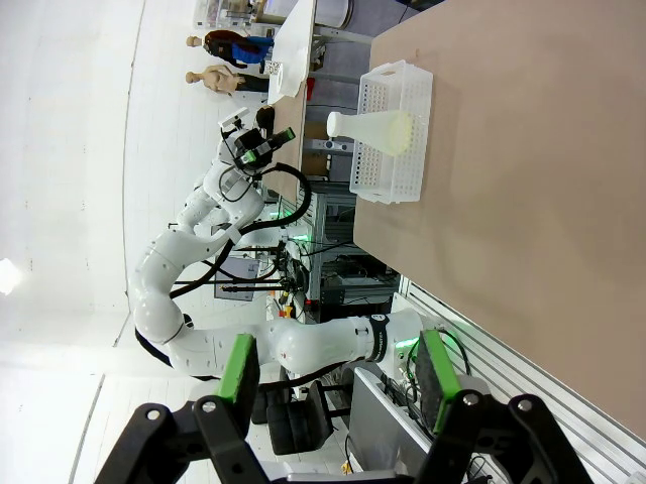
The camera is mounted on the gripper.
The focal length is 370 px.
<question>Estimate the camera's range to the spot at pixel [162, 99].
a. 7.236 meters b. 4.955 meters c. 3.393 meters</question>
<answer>c. 3.393 meters</answer>
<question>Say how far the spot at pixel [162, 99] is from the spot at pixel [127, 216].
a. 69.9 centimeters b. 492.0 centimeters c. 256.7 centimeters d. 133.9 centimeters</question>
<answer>d. 133.9 centimeters</answer>
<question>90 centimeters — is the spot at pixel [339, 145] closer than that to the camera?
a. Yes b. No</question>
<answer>b. No</answer>
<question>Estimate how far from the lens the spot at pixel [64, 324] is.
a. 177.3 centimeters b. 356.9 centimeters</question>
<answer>b. 356.9 centimeters</answer>
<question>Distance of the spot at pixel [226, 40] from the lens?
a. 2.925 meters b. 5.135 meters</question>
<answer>a. 2.925 meters</answer>
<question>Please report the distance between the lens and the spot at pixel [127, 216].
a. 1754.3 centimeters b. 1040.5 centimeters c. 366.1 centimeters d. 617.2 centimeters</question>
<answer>c. 366.1 centimeters</answer>
